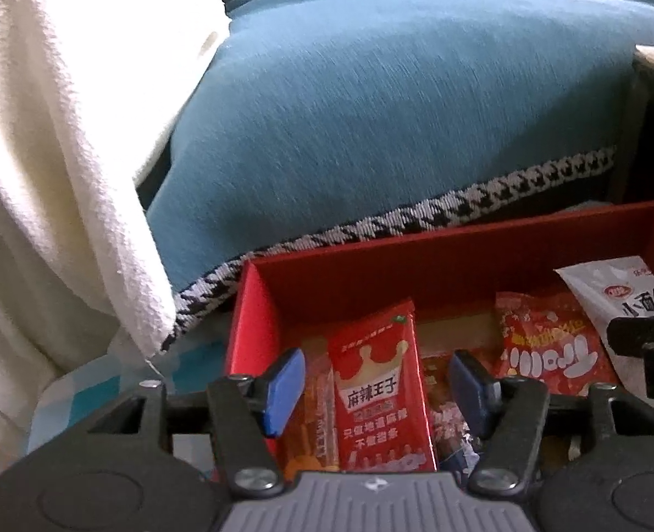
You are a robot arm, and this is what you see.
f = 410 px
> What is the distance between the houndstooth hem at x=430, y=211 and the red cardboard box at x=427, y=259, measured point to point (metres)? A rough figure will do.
0.03 m.
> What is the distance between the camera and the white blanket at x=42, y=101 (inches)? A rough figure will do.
6 in.
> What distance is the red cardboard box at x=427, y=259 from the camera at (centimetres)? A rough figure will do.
23 cm.
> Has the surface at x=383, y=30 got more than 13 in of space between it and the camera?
No.
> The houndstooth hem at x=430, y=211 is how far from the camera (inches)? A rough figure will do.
9 in.
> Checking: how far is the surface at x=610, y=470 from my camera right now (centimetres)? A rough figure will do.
5 cm.
